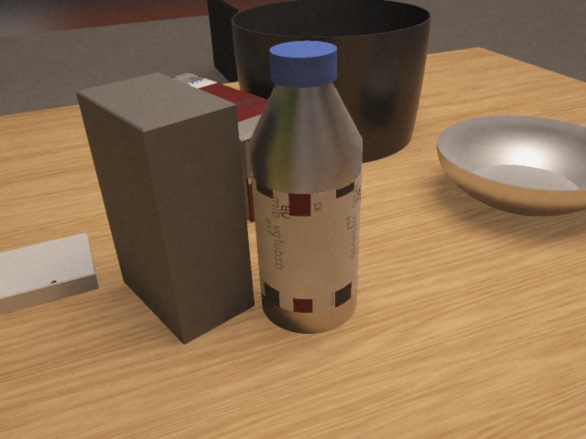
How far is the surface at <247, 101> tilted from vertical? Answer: 90 degrees
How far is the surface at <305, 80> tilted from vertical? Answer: 0 degrees
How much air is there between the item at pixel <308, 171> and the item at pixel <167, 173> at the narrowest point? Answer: 0.4 centimetres
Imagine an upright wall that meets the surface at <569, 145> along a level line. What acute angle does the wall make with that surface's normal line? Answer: 56 degrees
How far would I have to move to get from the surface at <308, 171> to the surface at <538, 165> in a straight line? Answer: 27.6 centimetres
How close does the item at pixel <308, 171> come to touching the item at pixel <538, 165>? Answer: 10.8 centimetres
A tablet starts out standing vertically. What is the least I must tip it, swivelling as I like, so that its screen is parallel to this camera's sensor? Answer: 31 degrees
